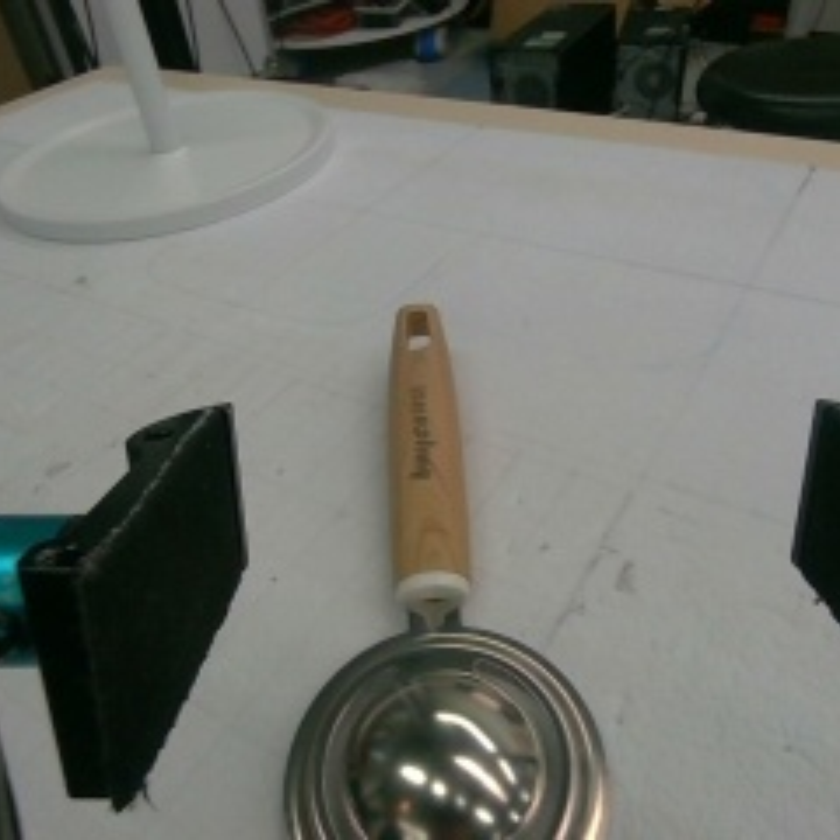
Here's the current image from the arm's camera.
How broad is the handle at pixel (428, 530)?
21 mm wide.

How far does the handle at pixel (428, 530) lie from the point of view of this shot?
About 208 mm from the camera.

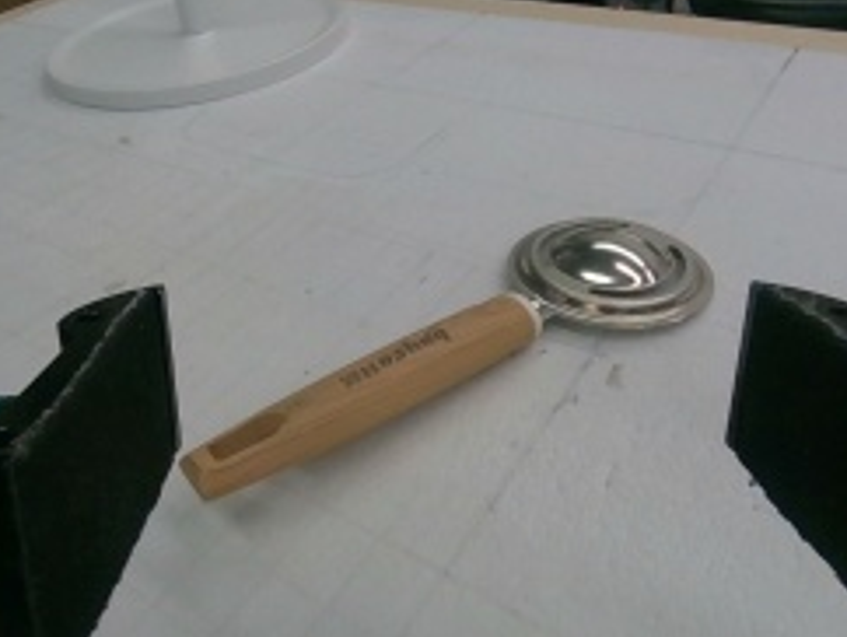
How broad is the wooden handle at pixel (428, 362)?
20 mm wide.

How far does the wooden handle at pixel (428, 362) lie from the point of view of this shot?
About 232 mm from the camera.

